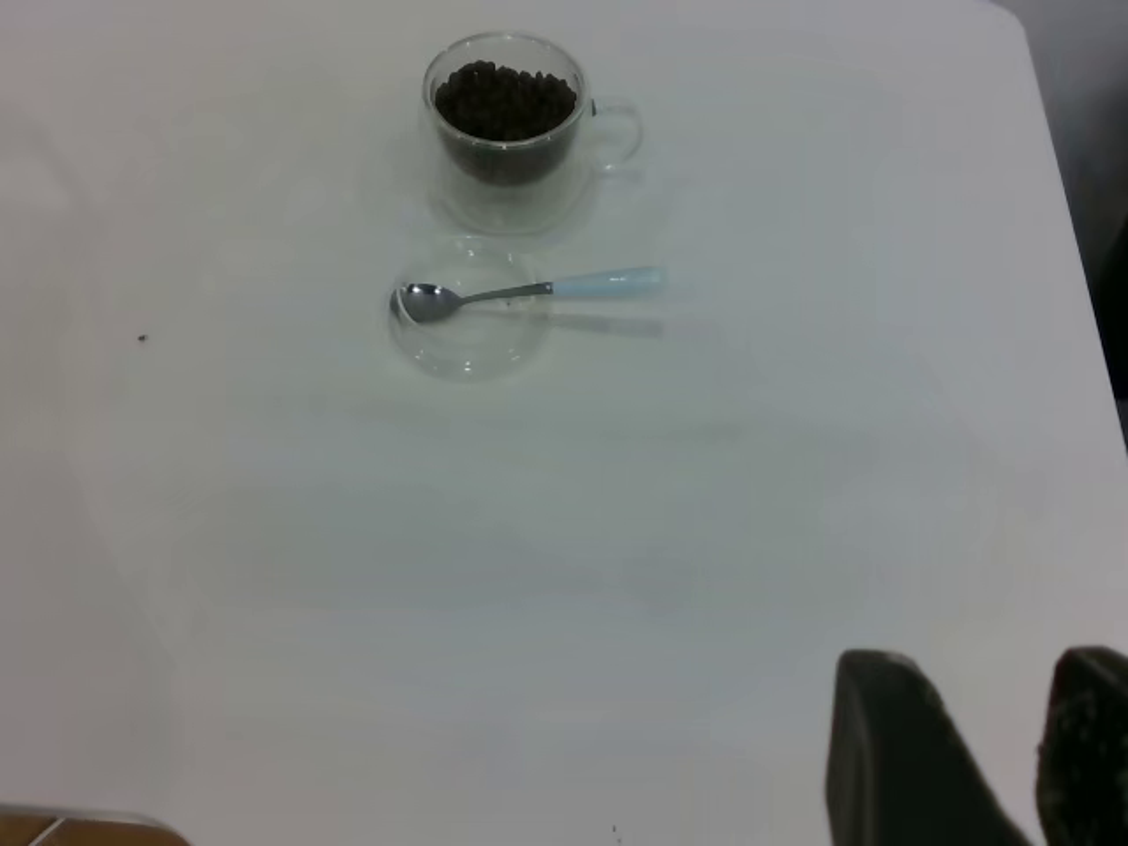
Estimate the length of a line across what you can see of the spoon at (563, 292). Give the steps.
Physical size: about 15.0 cm
Endpoints: (390, 304), (661, 286)
Size in the image = sqrt((661 - 390)^2 + (304 - 286)^2) = 272 px
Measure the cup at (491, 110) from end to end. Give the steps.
Physical size: about 11.2 cm
Endpoints: (438, 57), (579, 198)
Size in the image = sqrt((579 - 438)^2 + (198 - 57)^2) = 199 px
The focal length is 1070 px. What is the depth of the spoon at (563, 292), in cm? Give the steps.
Depth = focal length * physical size / size in the image = 1070 * 15.0 / 272 = 59.0 cm
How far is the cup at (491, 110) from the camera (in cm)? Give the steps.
Depth = focal length * physical size / size in the image = 1070 * 11.2 / 199 = 60.2 cm
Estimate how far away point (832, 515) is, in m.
0.527
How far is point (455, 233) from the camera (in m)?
0.612
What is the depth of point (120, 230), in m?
0.606
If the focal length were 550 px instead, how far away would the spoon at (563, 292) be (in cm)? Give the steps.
Depth = focal length * physical size / size in the image = 550 * 15.0 / 272 = 30.3 cm
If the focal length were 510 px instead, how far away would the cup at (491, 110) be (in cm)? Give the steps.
Depth = focal length * physical size / size in the image = 510 * 11.2 / 199 = 28.7 cm
